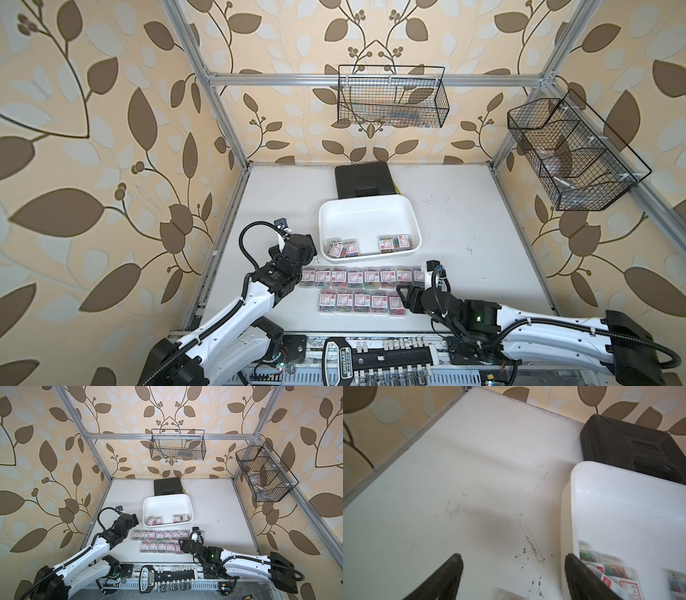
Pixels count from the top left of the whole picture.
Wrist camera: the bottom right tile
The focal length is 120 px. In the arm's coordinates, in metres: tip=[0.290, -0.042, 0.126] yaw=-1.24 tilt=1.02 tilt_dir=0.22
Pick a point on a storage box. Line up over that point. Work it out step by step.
Storage box: at (612, 500)
Spot straight below the gripper: (501, 564)
Error right in the image ≈ 0.243 m
Error up in the image ≈ 0.120 m
Image right, in the arm's axes = (cos(yaw), sin(yaw)) = (cos(-1.24), sin(-1.24)) = (0.325, -0.946)
Image up, in the arm's axes = (-sin(yaw), cos(yaw)) = (0.946, 0.325)
Move = error right · image right + error up · image up = 0.243 · (0.325, -0.946) + 0.120 · (0.946, 0.325) = (0.192, -0.191) m
New position = tip + move = (0.290, -0.042) + (0.192, -0.191) = (0.482, -0.233) m
Distance to move = √(0.192² + (-0.191)²) = 0.271 m
Lined up to begin with (within 0.02 m)? 0.271 ≥ 0.02, so no
